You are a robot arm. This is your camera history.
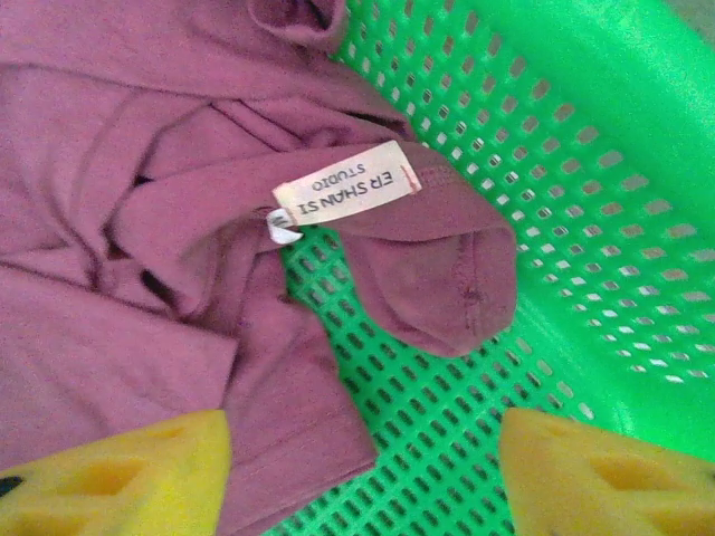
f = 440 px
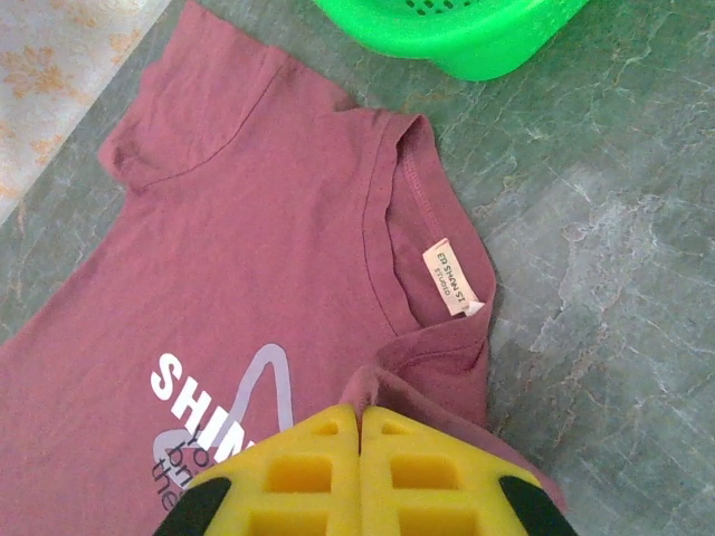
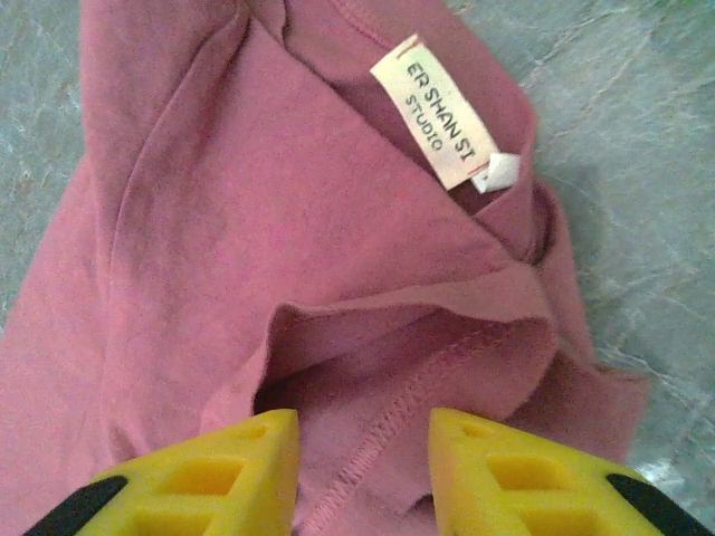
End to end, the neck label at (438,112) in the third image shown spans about 4 cm.
